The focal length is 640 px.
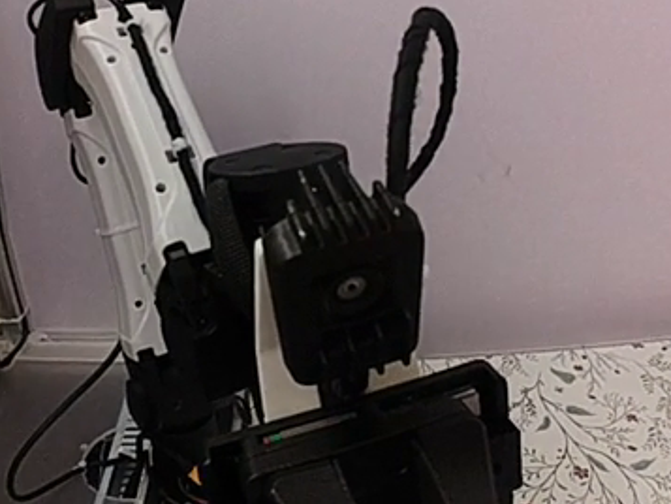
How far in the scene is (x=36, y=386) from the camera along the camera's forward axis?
65.8 centimetres

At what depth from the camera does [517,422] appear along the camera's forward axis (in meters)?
0.616

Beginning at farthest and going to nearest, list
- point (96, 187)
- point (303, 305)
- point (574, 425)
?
1. point (574, 425)
2. point (96, 187)
3. point (303, 305)

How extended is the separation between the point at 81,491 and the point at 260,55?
450mm

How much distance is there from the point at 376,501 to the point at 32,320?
68.2 cm

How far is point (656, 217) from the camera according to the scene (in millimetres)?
725

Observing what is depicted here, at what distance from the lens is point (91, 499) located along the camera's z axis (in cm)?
52.3

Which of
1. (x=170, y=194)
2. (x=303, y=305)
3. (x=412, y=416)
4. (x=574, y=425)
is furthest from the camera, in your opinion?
(x=574, y=425)

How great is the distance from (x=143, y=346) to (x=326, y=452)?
31.9 centimetres

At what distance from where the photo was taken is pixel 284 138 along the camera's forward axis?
2.151 ft

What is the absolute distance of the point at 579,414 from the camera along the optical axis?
622mm

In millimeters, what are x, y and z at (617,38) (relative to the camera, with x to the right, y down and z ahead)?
(303, -230, 620)

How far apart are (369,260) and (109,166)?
34.8 centimetres

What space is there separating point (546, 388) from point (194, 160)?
480 millimetres

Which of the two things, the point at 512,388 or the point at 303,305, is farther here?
the point at 512,388

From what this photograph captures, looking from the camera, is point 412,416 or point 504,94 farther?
point 504,94

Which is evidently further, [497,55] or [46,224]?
[46,224]

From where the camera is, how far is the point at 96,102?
1.265 ft

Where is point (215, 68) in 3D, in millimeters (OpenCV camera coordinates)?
(-121, -182, 617)

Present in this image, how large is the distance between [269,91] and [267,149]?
368 millimetres

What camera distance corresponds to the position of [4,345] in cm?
71.1

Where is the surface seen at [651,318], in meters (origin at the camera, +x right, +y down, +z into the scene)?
(0.427, 0.093, 0.796)

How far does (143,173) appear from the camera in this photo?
0.340 m
